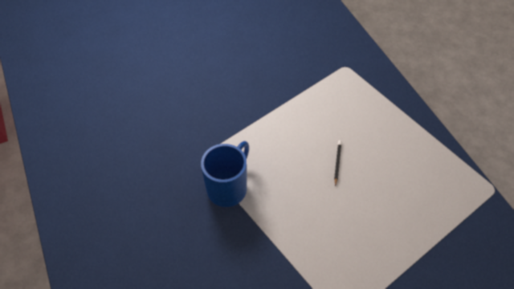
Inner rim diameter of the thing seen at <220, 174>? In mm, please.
69 mm.

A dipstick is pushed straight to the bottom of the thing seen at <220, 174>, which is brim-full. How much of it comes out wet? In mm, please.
84 mm.

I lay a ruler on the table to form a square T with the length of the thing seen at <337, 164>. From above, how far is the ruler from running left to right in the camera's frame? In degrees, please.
11°.

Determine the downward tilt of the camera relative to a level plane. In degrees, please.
55°.

